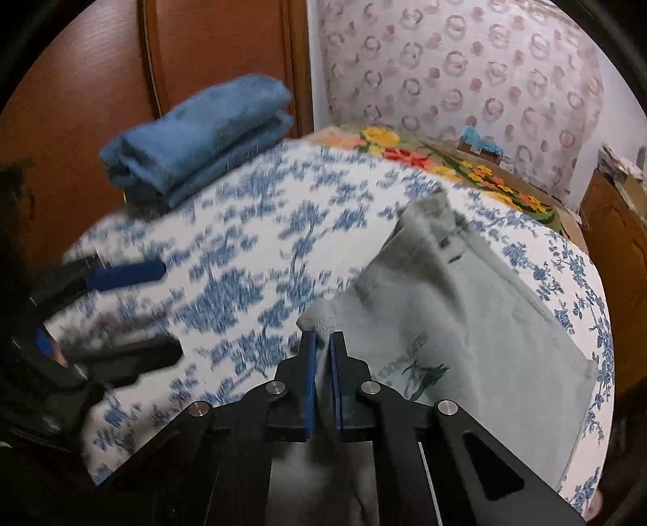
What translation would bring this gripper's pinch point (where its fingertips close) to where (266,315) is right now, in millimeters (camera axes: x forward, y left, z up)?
(47, 36, 14)

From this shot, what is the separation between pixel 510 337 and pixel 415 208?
0.455 feet

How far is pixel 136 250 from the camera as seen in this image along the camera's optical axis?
0.235 m

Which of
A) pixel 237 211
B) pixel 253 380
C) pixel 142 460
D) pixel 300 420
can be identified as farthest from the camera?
pixel 237 211

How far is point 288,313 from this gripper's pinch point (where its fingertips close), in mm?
54

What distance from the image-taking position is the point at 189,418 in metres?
0.067

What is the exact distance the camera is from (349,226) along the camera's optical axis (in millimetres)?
235

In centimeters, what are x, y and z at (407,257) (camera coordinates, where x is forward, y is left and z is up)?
(18.1, -6.5, 1.9)

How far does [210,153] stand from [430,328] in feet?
1.068

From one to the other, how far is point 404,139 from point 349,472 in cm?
139.6

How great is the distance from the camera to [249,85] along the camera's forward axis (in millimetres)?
308

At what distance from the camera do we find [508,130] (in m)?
1.289

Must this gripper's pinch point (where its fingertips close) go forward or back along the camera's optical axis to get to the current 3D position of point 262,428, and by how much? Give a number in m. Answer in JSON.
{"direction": "back", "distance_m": 0.064}

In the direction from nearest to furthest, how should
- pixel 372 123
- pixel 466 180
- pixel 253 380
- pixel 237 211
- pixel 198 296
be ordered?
pixel 253 380 → pixel 198 296 → pixel 237 211 → pixel 466 180 → pixel 372 123

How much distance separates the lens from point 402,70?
1425mm

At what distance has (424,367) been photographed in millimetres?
136

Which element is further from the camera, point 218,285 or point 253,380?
point 218,285

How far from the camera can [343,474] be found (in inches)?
4.15

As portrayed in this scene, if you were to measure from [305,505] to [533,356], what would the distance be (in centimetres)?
17.6

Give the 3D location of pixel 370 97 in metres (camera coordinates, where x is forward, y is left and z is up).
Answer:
(1.728, -0.436, 1.531)

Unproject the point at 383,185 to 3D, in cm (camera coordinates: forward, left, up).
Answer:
(28.7, -7.8, 11.5)

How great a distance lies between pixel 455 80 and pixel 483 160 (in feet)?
2.875

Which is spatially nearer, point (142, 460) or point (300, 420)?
point (142, 460)

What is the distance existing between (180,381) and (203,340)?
0.033 m

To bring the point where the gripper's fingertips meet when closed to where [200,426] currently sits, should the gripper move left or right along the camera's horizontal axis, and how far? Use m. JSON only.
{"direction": "left", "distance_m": 0.037}

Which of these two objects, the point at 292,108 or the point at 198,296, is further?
the point at 292,108

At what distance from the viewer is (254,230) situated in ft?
0.781
